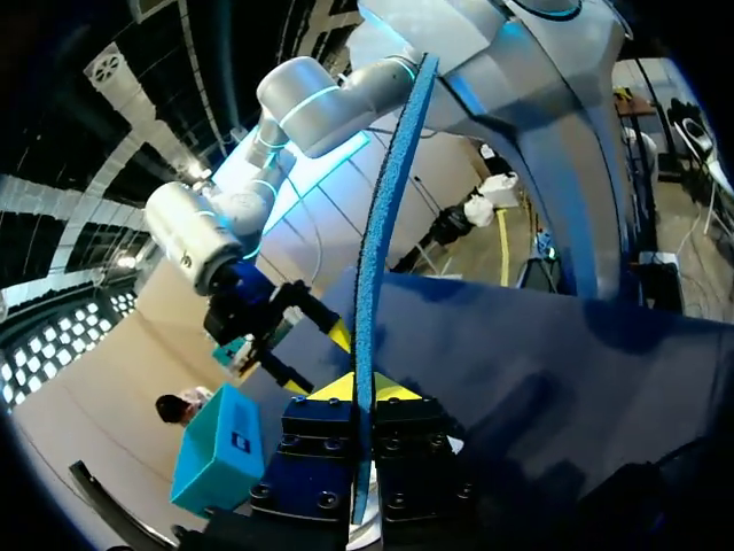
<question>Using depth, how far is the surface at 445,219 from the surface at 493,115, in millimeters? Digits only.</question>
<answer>2086</answer>
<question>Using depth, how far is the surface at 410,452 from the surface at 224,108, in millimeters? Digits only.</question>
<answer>5621</answer>
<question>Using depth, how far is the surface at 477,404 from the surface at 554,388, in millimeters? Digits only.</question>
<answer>113</answer>
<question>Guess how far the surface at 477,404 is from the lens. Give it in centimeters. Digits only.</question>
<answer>28.2</answer>
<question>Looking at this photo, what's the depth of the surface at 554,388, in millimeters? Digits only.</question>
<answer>214</answer>
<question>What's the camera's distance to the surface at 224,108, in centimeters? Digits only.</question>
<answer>334.8</answer>
